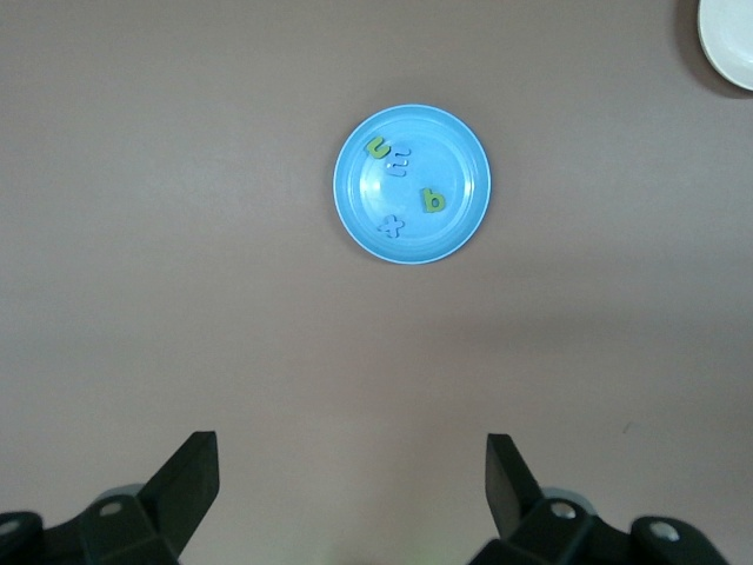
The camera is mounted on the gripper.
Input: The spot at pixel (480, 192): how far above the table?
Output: 0.8 inches.
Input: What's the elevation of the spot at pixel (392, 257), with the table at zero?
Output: 0.9 inches.
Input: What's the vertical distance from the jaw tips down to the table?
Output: 18.4 inches.
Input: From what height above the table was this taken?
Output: 24.3 inches.
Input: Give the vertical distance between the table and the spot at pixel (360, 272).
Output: 0.0 inches.
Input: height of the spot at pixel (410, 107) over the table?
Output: 1.0 inches.
